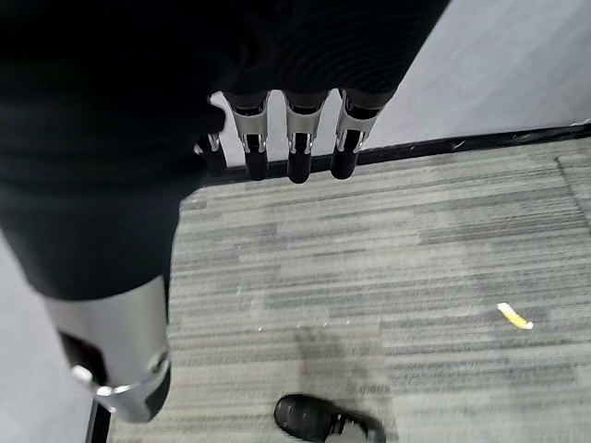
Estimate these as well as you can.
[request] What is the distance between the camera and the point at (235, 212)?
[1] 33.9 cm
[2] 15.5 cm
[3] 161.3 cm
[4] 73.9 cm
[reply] 4
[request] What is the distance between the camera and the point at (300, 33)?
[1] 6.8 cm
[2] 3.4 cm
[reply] 1
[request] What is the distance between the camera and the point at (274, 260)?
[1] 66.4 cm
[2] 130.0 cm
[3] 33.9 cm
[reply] 1
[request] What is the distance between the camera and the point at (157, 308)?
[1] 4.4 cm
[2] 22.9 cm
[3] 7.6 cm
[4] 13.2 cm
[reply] 3
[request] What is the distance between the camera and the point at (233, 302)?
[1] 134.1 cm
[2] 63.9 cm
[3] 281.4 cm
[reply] 2
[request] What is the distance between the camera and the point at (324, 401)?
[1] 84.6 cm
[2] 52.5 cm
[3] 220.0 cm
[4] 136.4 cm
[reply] 2
